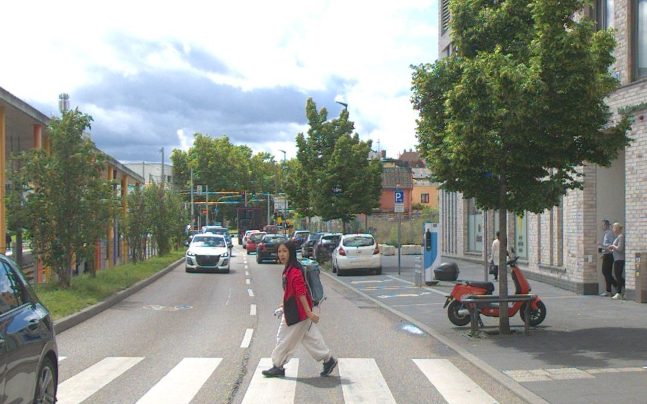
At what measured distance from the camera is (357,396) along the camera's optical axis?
9.51 meters

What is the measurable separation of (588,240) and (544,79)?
952 cm

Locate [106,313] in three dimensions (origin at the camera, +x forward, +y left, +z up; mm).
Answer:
(19300, 4301, -2126)

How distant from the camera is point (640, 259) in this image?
20.0 metres

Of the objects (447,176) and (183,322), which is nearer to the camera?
(447,176)

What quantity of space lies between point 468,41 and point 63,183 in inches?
442

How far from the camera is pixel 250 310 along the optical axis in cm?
2073

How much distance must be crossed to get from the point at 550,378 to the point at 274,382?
3034 millimetres

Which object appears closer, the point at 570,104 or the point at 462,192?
the point at 570,104

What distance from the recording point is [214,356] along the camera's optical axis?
12.8m

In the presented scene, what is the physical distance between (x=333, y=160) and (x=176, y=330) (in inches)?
981

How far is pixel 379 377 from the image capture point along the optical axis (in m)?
10.7

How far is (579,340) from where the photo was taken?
13.5m

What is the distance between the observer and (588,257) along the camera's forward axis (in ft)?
74.9

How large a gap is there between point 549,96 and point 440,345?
4.13m

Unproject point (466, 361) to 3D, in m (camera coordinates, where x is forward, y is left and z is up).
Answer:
(12.21, -1.85, -1.98)

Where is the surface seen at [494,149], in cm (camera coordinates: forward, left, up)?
(1425, -259, 77)

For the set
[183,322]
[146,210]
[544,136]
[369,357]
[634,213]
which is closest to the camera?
[369,357]

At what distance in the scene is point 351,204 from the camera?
4015cm

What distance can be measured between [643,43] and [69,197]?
1343 centimetres

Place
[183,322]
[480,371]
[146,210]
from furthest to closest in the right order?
1. [146,210]
2. [183,322]
3. [480,371]

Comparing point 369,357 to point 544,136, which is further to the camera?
point 544,136

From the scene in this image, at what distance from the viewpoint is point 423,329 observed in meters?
16.4
